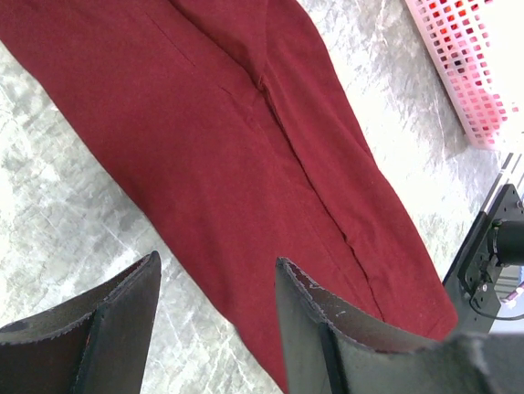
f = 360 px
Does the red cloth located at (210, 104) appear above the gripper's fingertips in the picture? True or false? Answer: True.
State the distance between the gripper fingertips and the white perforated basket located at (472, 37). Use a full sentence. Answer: The distance separating the white perforated basket from the fingertips is 43.6cm.
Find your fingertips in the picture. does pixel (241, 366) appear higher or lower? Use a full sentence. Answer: Pixel (241, 366) is lower in the picture.
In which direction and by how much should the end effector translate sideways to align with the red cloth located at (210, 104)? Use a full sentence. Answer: Relative to the jaws, the side-to-side position of the red cloth is 1.2cm left.
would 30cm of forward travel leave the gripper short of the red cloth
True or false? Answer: false
